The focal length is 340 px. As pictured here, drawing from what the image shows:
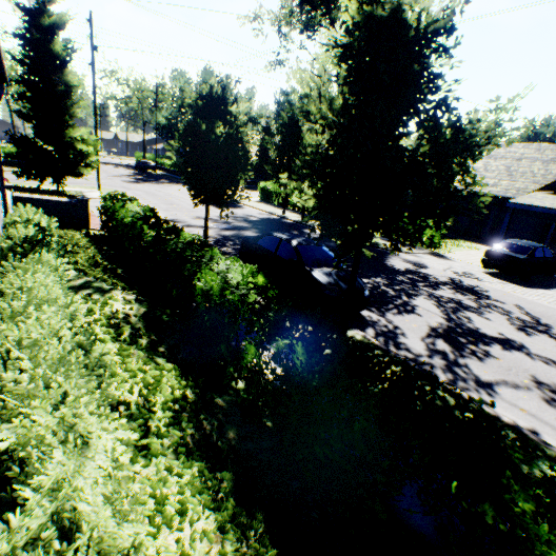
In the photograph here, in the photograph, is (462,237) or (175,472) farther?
(462,237)

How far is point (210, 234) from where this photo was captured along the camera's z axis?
16.9 m

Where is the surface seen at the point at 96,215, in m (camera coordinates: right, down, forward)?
(-9.69, -3.34, 17.88)

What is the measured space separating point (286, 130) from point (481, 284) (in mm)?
16037

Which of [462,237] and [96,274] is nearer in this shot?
[96,274]

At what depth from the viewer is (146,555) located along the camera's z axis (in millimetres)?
1963

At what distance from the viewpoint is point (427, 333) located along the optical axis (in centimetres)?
909

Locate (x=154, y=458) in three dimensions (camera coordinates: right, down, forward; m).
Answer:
(-1.27, 1.86, 3.45)

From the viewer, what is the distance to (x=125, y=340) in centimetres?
548

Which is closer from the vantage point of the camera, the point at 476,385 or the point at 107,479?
the point at 107,479

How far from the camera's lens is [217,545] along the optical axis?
2884 millimetres

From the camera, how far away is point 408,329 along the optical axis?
9199 mm

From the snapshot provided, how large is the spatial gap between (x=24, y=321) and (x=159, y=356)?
247cm

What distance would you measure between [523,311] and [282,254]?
343 inches

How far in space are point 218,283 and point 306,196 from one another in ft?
9.33

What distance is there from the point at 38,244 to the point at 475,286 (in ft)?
48.0

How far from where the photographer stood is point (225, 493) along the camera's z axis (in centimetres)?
346

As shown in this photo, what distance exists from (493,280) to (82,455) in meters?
16.7

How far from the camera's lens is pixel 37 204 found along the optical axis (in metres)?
13.0

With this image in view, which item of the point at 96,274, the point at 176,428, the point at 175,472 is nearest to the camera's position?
the point at 175,472

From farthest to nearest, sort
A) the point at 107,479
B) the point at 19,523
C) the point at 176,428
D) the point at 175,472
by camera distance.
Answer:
the point at 176,428
the point at 175,472
the point at 107,479
the point at 19,523

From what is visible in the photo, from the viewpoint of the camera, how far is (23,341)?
10.2ft

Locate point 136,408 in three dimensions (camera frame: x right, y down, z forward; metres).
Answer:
(-1.67, 1.53, 3.95)
